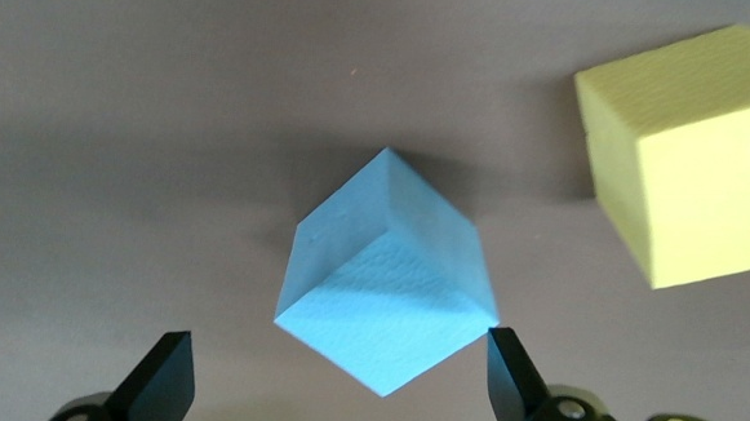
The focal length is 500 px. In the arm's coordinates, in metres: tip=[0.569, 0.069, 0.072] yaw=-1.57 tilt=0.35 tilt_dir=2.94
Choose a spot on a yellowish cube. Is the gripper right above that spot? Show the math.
Yellowish cube: pixel (686, 155)
Going straight down, the gripper lands at: (346, 302)
Offset right in the picture ≈ 0.102 m
Offset up in the picture ≈ 0.061 m
Picture right, in the arm's axes = (cos(yaw), sin(yaw)) = (cos(-1.57), sin(-1.57)) = (0.001, -1.000)
Picture up, in the arm's axes = (-sin(yaw), cos(yaw)) = (1.000, 0.001)
Move = offset right · picture right + offset up · picture up = 0.102 · (0.001, -1.000) + 0.061 · (1.000, 0.001) = (0.061, -0.102) m
Target = tip + move = (0.569, 0.069) + (0.061, -0.102) = (0.630, -0.033) m
Distance to move = √(0.061² + (-0.102)²) = 0.119 m
Lined up (within 0.02 m)? 0.119 ≥ 0.02, so no
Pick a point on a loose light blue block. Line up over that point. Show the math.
Loose light blue block: pixel (384, 275)
Going straight down, the gripper lands at: (346, 302)
Offset right in the picture ≈ 0.013 m
Offset up in the picture ≈ 0.013 m
Picture right, in the arm's axes = (cos(yaw), sin(yaw)) = (cos(-1.57), sin(-1.57)) = (0.001, -1.000)
Picture up, in the arm's axes = (-sin(yaw), cos(yaw)) = (1.000, 0.001)
Move = offset right · picture right + offset up · picture up = 0.013 · (0.001, -1.000) + 0.013 · (1.000, 0.001) = (0.013, -0.013) m
Target = tip + move = (0.569, 0.069) + (0.013, -0.013) = (0.582, 0.056) m
Distance to move = √(0.013² + (-0.013)²) = 0.018 m
Lined up before the move (within 0.02 m)? 0.018 < 0.02, so yes
